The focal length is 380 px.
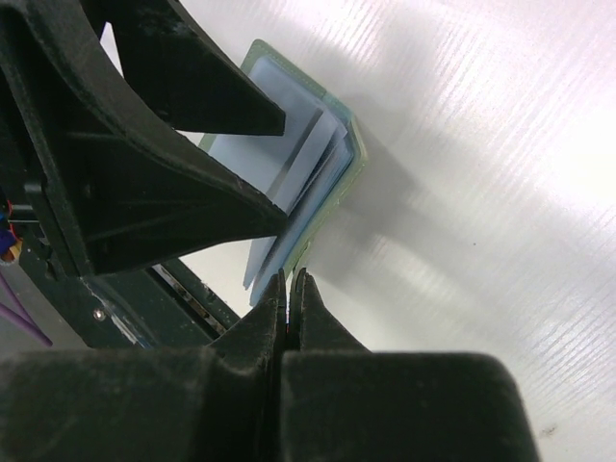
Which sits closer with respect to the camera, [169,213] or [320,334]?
[320,334]

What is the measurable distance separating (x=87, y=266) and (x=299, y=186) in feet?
0.34

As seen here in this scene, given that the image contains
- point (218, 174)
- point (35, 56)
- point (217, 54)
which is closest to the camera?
point (35, 56)

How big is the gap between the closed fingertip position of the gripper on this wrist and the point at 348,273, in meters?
0.09

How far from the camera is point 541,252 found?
0.597 ft

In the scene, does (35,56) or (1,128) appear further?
(1,128)

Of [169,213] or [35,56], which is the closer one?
[35,56]

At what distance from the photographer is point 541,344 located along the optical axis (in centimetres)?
18.8

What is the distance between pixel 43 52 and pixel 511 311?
21.2cm

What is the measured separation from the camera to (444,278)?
20.5 centimetres

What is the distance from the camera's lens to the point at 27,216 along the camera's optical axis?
12.7 cm

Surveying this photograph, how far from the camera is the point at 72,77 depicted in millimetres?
82

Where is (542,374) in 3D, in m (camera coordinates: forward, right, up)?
(0.190, 0.118, -0.072)

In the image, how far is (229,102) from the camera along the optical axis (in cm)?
19.0

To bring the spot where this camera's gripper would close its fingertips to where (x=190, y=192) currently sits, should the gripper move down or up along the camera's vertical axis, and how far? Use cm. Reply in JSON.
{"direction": "up", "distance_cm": 3.4}

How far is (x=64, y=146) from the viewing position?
9.9 cm

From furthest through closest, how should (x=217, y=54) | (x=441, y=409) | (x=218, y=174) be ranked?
(x=217, y=54)
(x=218, y=174)
(x=441, y=409)

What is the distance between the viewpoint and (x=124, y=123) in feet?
0.32

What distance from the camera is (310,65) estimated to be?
0.22 m

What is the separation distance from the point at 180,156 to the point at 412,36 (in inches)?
5.63

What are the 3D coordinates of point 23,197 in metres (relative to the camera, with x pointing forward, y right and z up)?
(0.124, -0.095, 0.012)

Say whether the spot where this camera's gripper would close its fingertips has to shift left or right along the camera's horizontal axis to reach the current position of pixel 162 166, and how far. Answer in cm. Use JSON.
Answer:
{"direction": "left", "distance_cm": 3.9}

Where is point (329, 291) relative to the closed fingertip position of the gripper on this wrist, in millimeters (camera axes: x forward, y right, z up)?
(90, 18, -17)

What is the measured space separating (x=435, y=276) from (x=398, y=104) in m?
0.10

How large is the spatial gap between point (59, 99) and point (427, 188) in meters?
0.17

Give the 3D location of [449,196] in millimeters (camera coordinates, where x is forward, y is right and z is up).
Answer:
(197, 72, 19)
